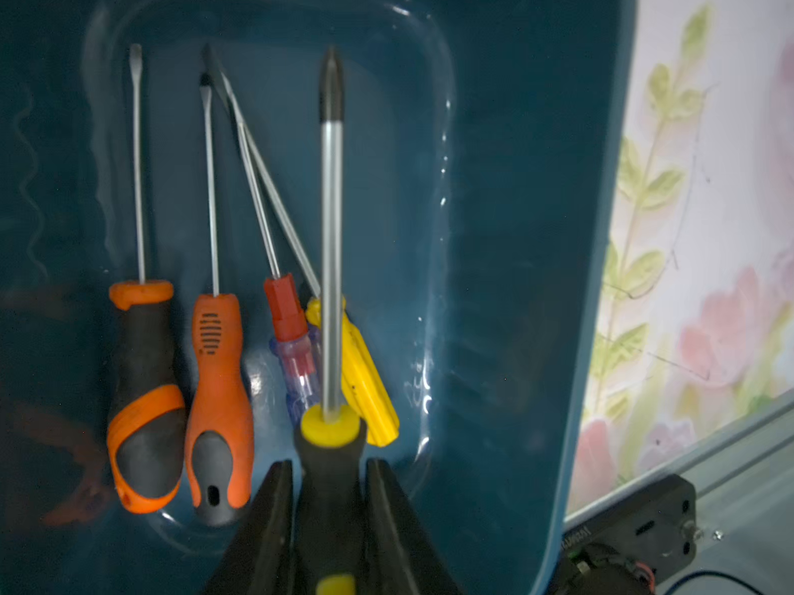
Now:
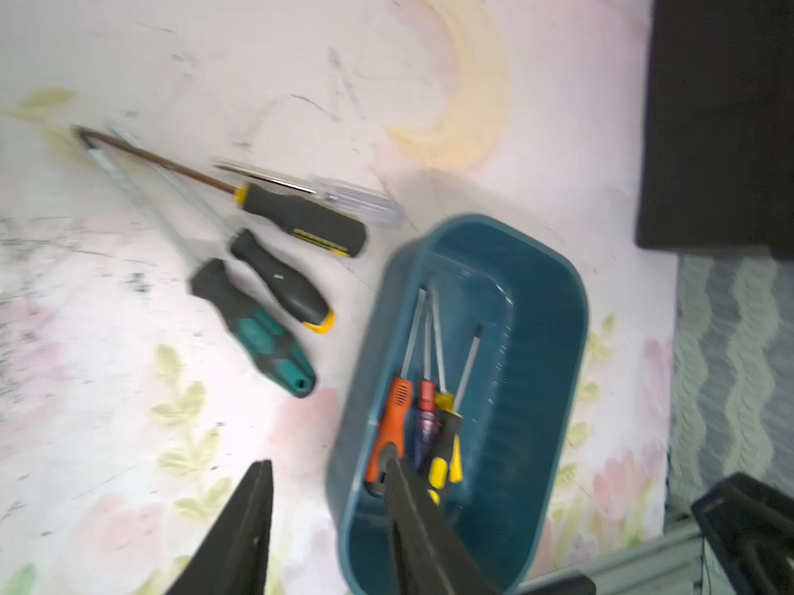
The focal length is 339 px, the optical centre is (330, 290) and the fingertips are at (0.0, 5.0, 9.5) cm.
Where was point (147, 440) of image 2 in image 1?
out of view
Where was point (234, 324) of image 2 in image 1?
out of view
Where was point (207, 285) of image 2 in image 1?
out of view
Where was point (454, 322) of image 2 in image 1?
[298, 122]
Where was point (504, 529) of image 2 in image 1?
[494, 510]
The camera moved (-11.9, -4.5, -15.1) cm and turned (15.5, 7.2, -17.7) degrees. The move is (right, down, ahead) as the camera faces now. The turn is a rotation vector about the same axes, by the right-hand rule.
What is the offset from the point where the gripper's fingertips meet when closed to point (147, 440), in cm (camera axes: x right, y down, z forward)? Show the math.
In image 1: out of view, so can't triangulate
Depth by eye ≈ 22.2 cm
Right of the camera ≈ -12.0 cm
Down from the camera ≈ 9.2 cm
Offset = (right, down, depth) - fingertips = (-12.0, 9.2, 22.2) - (0.0, 5.0, 9.5) = (-12.0, 4.2, 12.7) cm
Is that point where the fingertips would close? no
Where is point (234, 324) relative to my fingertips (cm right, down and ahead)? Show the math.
In image 1: out of view, so can't triangulate
Depth by eye ≈ 21.3 cm
Right of the camera = (x - centre x) · depth / focal length = (234 - 330) · 21.3 / 339 = -6.0 cm
Down from the camera = (y - centre y) · depth / focal length = (324 - 290) · 21.3 / 339 = 2.1 cm
Offset = (right, down, depth) - fingertips = (-6.0, 2.1, 21.3) - (0.0, 5.0, 9.5) = (-6.0, -2.9, 11.8) cm
Is that point where the fingertips would close? no
